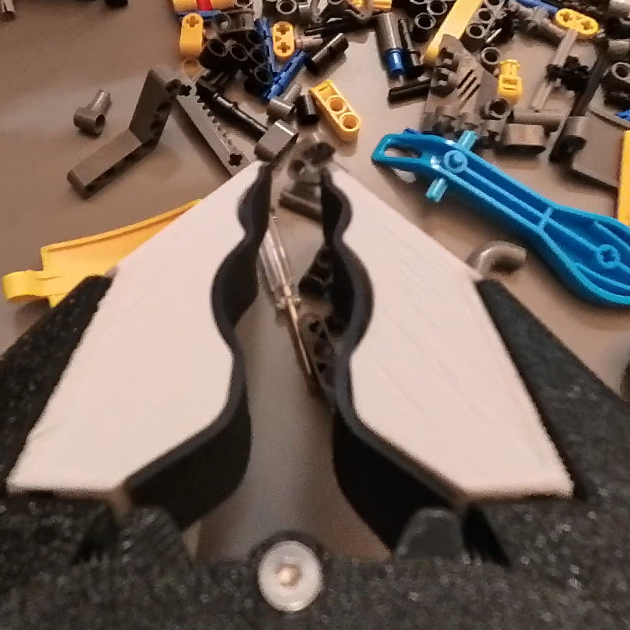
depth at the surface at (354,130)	17.8 cm
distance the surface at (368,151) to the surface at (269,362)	7.9 cm
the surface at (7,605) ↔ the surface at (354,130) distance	15.8 cm
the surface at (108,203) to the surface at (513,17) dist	15.7 cm
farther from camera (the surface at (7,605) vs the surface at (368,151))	the surface at (368,151)
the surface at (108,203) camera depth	17.8 cm
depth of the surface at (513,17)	18.5 cm
